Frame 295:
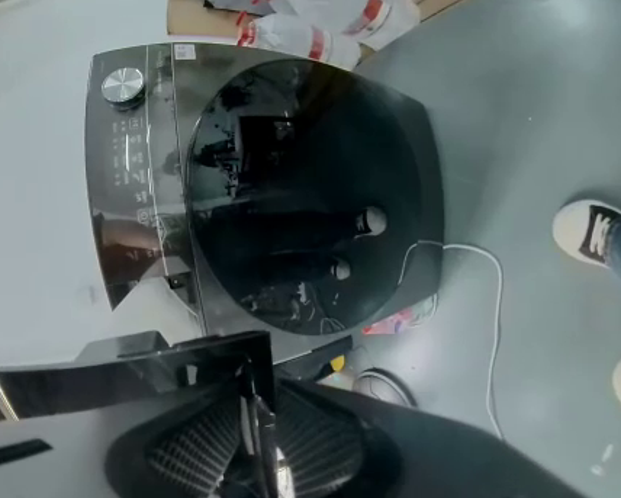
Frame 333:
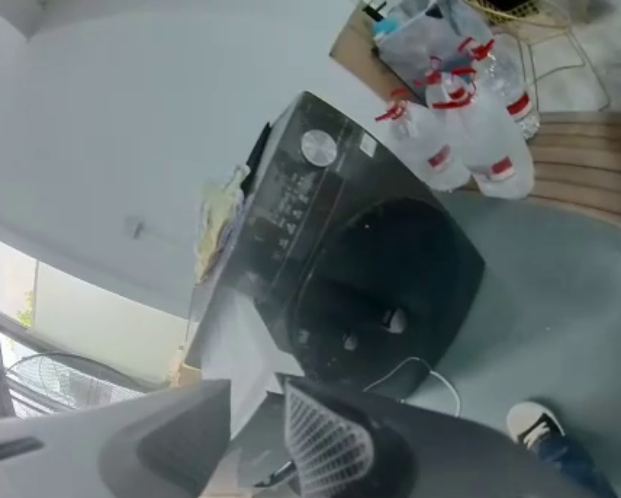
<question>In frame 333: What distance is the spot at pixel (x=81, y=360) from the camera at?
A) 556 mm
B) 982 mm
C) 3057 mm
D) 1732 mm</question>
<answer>B) 982 mm</answer>
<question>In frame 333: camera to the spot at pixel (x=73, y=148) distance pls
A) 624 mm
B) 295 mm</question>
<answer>A) 624 mm</answer>
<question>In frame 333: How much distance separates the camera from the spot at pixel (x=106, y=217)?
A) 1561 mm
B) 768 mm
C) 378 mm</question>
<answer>B) 768 mm</answer>
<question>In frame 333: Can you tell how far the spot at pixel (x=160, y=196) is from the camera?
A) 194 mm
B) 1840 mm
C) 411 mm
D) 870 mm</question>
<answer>D) 870 mm</answer>
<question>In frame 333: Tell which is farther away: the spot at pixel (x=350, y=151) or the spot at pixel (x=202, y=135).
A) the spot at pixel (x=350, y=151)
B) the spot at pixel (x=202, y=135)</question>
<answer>B) the spot at pixel (x=202, y=135)</answer>
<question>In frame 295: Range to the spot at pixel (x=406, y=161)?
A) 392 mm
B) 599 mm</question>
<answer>B) 599 mm</answer>
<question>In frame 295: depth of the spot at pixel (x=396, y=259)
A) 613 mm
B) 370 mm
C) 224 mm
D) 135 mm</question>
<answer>A) 613 mm</answer>
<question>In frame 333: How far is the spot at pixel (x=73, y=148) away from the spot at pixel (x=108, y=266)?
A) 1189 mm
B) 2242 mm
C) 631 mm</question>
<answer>C) 631 mm</answer>
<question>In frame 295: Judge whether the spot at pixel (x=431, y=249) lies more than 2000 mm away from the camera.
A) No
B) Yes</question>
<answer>A) No</answer>
